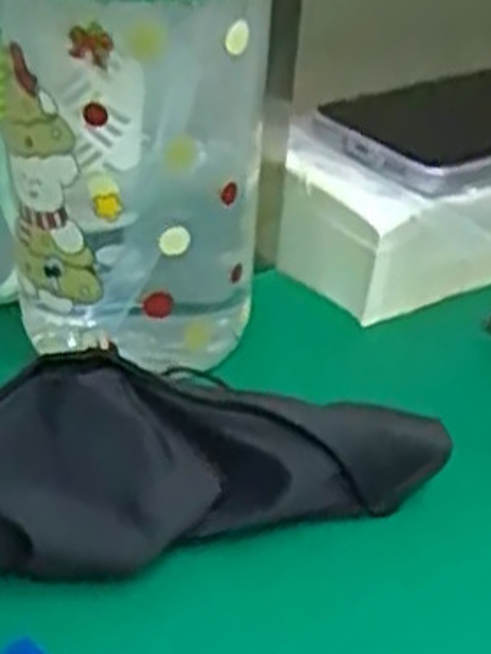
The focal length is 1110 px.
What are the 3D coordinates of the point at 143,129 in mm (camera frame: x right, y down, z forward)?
(-33, -63, 361)

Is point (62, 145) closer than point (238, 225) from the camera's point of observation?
Yes

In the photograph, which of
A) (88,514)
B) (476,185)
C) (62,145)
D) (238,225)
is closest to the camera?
(88,514)

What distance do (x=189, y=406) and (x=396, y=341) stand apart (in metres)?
0.136

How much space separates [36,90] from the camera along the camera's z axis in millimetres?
318

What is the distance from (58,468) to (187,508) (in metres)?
0.037

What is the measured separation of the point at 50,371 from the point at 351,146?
174 mm

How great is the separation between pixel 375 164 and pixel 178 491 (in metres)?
0.181

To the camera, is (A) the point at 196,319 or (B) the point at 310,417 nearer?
(B) the point at 310,417

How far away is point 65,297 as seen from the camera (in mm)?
359

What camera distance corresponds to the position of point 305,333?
43.0 centimetres

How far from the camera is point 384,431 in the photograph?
31.1cm

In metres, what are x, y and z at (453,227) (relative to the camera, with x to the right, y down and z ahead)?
(0.075, -0.035, 0.421)

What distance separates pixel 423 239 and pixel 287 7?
0.094m

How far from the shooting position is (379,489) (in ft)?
1.042

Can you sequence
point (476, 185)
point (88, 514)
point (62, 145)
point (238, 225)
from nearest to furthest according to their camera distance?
point (88, 514) < point (62, 145) < point (238, 225) < point (476, 185)

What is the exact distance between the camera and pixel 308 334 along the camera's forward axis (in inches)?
16.86

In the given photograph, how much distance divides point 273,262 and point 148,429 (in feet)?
0.523

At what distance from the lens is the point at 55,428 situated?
30.4 centimetres

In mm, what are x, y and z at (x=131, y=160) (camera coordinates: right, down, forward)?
(-38, -54, 366)

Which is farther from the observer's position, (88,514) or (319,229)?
(319,229)

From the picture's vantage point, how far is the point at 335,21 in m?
0.433

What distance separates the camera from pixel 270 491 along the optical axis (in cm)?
30.3
